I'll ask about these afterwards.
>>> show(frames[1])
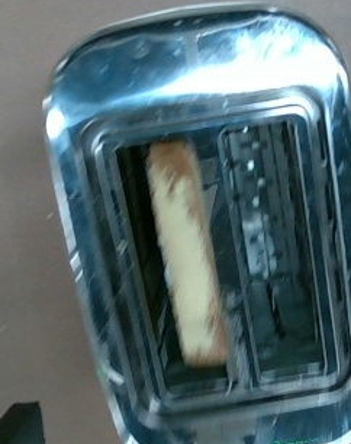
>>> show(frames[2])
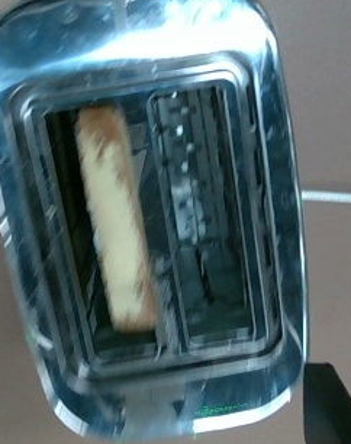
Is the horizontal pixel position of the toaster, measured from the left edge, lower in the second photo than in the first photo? Yes
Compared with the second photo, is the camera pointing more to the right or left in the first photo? Left
